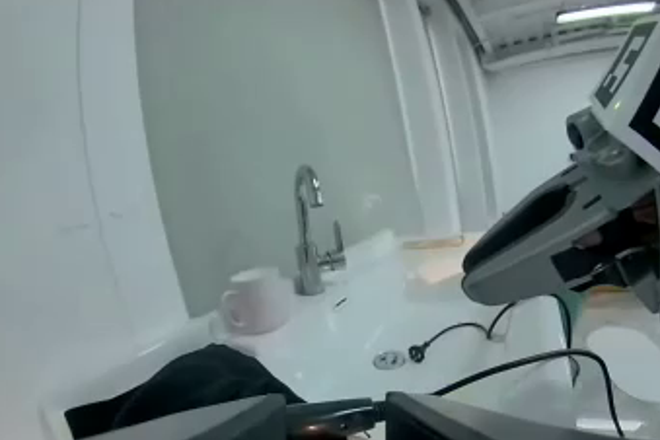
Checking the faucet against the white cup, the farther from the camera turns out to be the faucet.
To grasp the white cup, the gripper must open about 11.7cm.
